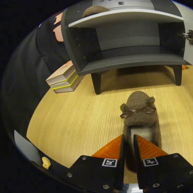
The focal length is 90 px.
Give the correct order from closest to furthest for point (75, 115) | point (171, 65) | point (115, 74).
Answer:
point (171, 65), point (75, 115), point (115, 74)

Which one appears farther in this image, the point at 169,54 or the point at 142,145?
the point at 169,54

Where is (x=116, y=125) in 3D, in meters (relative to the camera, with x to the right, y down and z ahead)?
(0.045, 0.082, 0.201)

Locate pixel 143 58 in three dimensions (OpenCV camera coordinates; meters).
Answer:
(0.122, -0.129, 0.203)

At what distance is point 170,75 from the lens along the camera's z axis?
25.3 centimetres

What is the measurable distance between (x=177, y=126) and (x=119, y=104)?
172 mm

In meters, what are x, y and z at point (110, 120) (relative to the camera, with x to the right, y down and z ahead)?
(0.033, 0.071, 0.221)

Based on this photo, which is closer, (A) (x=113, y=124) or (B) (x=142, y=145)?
(B) (x=142, y=145)

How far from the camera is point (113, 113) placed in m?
0.234

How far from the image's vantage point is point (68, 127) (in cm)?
26.5

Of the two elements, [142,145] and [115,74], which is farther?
[115,74]

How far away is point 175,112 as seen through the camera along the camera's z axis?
150mm

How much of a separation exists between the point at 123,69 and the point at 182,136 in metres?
0.394

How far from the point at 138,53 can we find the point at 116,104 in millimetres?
217

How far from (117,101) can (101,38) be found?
0.401 metres

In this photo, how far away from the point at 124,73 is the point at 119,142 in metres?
0.333

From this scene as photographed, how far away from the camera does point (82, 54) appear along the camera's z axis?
10.55 inches

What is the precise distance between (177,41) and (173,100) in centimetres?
24.6

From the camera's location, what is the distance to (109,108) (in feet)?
0.826

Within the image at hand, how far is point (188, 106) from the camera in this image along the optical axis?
13.9cm

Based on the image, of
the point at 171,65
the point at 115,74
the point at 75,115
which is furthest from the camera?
the point at 115,74

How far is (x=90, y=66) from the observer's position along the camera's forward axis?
0.269 metres

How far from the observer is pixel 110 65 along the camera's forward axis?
22.4 centimetres
